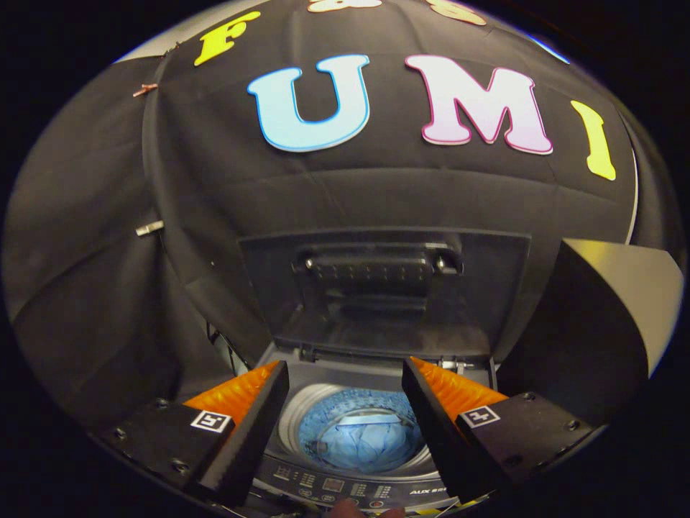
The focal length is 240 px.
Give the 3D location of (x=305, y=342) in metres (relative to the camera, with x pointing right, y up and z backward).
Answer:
(-0.060, -0.145, -0.332)

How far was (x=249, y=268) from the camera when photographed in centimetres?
28.8

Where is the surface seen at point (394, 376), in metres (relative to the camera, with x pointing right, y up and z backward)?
(0.066, -0.176, -0.268)

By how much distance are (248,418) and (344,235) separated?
201 millimetres

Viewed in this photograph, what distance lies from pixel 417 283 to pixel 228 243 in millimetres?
635

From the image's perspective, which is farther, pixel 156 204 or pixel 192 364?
pixel 192 364

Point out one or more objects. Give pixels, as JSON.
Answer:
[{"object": "washing machine", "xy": [340, 485]}]

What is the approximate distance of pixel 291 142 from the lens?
0.489 m

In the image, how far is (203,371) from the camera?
84.8 centimetres

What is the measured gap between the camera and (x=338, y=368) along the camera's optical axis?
29.8cm

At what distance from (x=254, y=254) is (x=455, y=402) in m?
0.268

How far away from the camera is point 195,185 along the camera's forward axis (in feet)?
1.980

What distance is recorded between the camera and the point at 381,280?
248 millimetres

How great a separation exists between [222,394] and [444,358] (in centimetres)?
27.8

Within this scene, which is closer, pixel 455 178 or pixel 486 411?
pixel 486 411

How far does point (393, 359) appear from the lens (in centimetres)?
29.1

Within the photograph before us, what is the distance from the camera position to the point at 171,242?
27.56 inches

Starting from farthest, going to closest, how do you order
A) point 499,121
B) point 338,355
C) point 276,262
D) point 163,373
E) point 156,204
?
1. point 163,373
2. point 156,204
3. point 499,121
4. point 338,355
5. point 276,262
